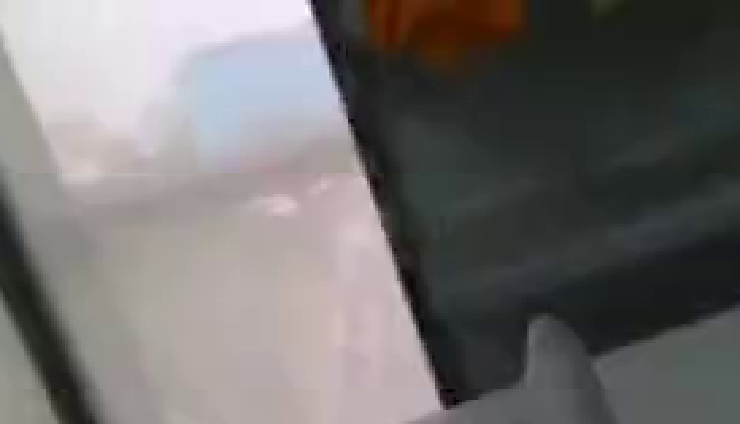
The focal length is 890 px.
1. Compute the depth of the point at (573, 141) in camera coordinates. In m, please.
1.48 metres.
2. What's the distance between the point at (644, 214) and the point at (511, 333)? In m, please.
0.40 metres.
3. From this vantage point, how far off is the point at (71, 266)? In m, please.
1.77 metres.
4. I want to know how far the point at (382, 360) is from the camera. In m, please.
1.74 metres.
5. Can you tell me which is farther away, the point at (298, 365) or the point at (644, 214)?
The point at (298, 365).
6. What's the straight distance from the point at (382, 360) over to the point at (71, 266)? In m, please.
0.59 metres.
